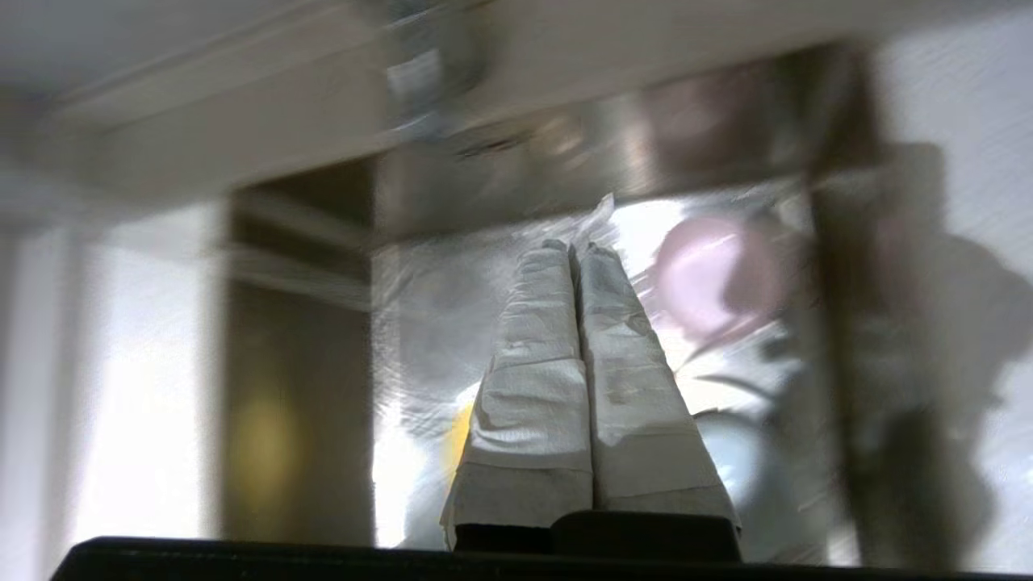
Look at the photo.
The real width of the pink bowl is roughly 105 mm.
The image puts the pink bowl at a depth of 461 mm.
